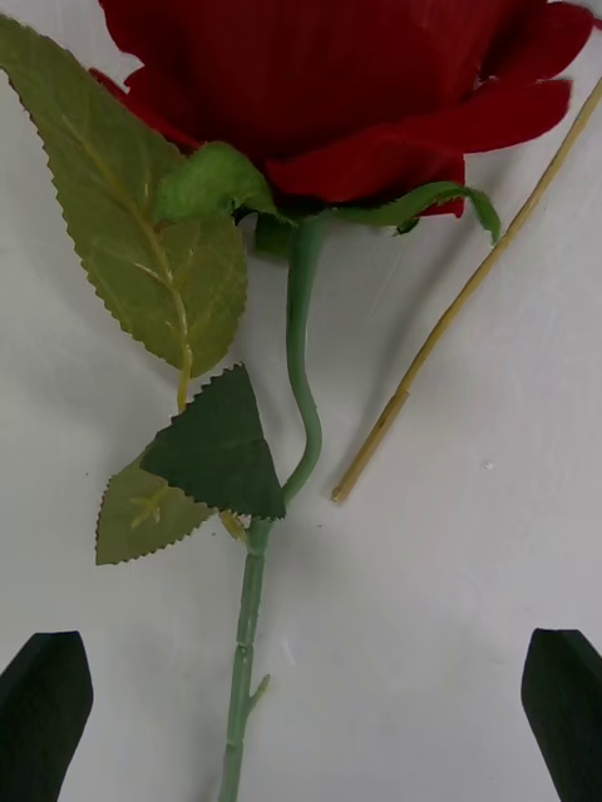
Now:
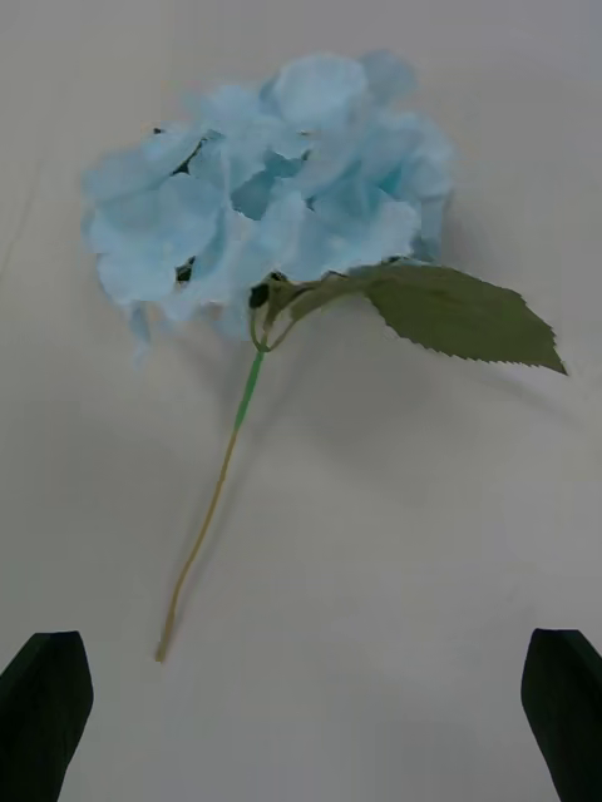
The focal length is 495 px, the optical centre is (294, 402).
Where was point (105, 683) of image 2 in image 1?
[195, 557]
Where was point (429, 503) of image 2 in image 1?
out of view
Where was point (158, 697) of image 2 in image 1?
[313, 581]
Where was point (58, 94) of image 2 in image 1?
out of view
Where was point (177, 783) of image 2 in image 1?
[319, 741]
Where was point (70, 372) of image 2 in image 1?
out of view
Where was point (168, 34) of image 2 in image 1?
out of view
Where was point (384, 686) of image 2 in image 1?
out of view
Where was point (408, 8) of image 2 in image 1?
out of view
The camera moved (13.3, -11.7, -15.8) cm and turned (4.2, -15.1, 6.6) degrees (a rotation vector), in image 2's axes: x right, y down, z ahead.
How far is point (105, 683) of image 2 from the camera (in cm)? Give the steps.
In image 1: (195, 557)
Lens distortion: small
Corrected for the turn = (195, 557) rotated by (-4.2, 15.1, -6.6) degrees = (346, 599)
Shift in x = 346 − 105 = 241 px
Pixels from centre = 346 − 294 = 52 px
Depth = (focal length × move right − pixels from centre × move ahead) ÷ shift = (495 × 13.3 − 52 × (-15.8)) ÷ 241 = (6583.5 − (-821.6)) ÷ 241 = 7405.1 ÷ 241 = 30.7 cm
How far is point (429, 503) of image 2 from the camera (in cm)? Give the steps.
In image 1: out of view, so can't triangulate
Depth by eye ≈ 24.3 cm
